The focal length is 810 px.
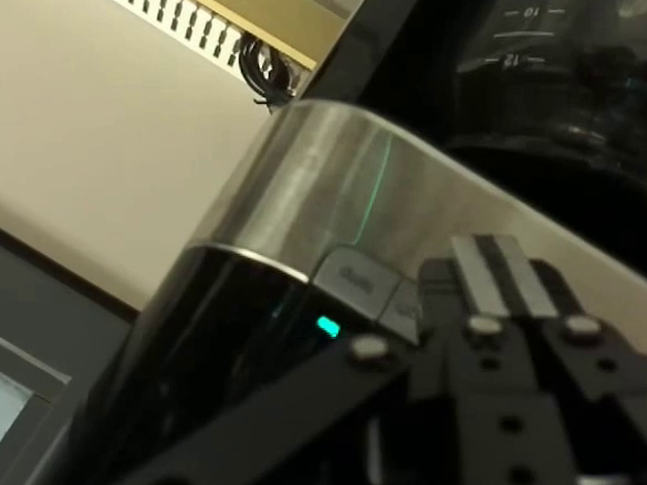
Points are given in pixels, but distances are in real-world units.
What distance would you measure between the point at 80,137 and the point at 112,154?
2.7 centimetres

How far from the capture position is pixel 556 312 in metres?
0.137

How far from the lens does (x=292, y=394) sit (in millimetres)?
111

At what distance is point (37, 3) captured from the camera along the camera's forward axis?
2.131 feet

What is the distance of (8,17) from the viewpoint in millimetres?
640

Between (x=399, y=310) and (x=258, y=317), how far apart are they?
0.030 m

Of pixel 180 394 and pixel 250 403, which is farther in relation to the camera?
pixel 180 394

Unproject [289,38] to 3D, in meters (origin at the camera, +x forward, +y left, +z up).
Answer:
(0.609, 0.026, 0.155)

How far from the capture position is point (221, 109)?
647mm

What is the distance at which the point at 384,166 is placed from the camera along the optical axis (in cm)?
18.3

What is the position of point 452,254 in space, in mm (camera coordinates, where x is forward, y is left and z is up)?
(162, -26, -2)

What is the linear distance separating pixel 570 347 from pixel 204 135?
1.753ft

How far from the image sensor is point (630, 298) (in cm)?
17.9

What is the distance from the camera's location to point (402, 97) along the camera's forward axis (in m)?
0.282

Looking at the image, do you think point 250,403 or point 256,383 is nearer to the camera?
point 250,403

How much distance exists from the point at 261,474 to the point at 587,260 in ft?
0.358

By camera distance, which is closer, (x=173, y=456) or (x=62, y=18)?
(x=173, y=456)

